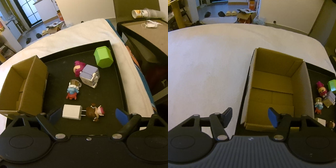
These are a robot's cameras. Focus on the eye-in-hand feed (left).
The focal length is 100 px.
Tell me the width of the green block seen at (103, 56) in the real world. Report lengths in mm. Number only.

51

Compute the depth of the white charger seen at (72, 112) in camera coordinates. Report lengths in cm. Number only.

22.9

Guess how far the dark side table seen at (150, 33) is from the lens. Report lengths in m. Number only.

0.364

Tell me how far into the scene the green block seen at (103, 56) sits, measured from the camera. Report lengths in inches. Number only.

10.5

